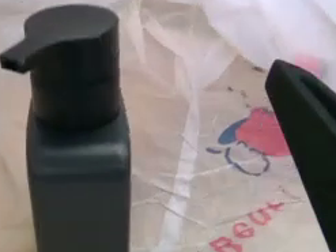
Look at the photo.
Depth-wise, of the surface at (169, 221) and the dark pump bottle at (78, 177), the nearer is the dark pump bottle at (78, 177).
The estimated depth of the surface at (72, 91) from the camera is 13.2cm.
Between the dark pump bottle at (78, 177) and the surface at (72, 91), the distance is 2.7cm.
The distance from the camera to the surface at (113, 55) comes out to 13.5cm.
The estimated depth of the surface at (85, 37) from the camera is 12.2cm.
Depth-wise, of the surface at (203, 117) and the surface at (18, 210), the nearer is the surface at (18, 210).
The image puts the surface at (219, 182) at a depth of 28.7cm.
